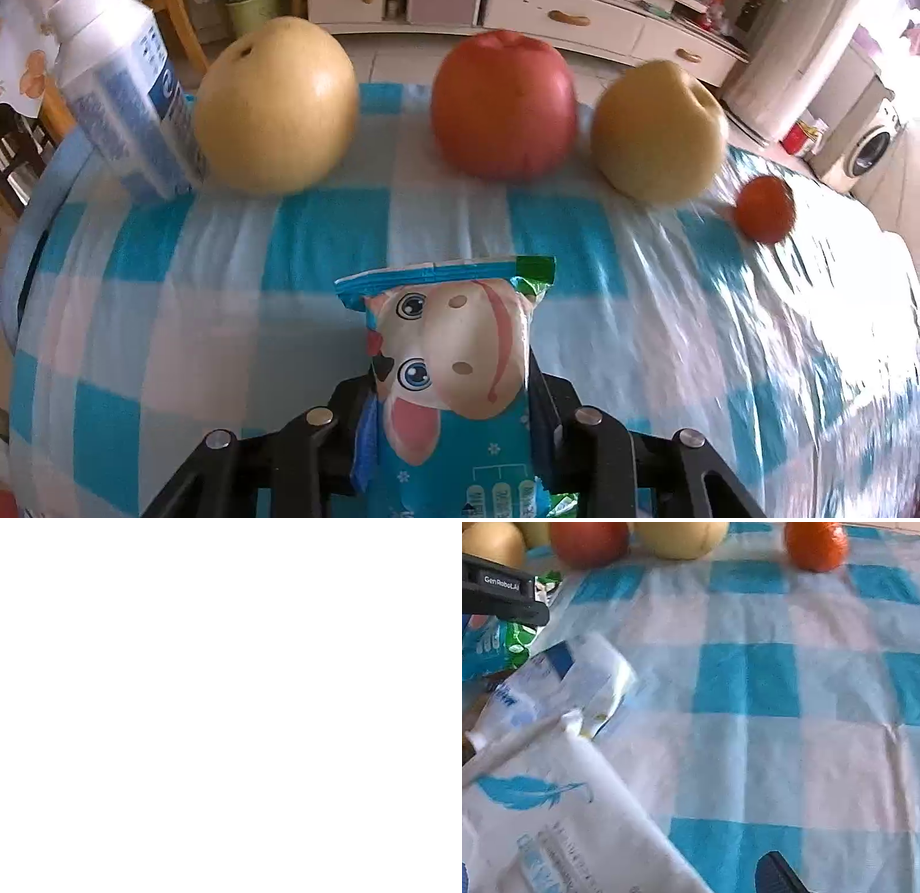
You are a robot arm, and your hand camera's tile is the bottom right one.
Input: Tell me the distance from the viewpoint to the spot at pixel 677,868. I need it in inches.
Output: 4.7 in.
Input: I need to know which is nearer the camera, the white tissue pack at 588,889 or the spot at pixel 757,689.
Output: The white tissue pack at 588,889.
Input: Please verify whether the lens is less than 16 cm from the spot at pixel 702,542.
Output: No.
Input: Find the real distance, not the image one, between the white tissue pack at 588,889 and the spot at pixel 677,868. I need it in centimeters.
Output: 3.2 cm.
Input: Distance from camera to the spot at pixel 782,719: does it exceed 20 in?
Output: No.
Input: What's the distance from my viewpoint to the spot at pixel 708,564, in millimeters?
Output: 297 mm.
